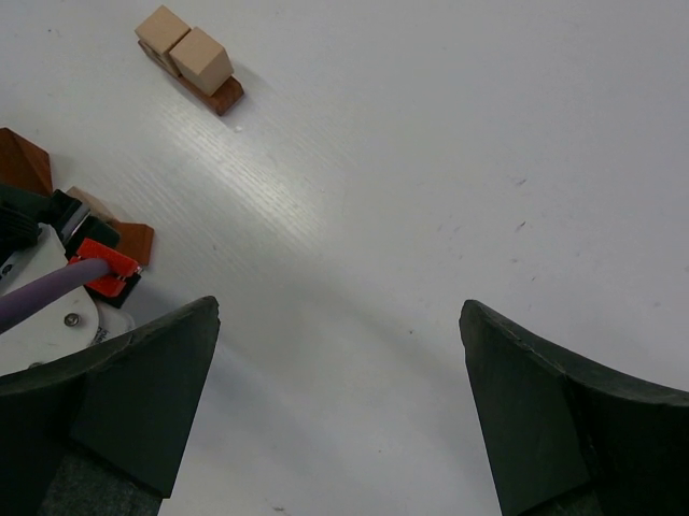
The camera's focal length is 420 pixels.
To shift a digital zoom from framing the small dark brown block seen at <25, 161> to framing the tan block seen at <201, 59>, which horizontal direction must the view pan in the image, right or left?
Right

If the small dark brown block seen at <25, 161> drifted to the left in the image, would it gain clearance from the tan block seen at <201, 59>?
Yes

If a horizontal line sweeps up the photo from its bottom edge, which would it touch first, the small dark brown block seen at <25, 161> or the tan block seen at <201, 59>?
The small dark brown block

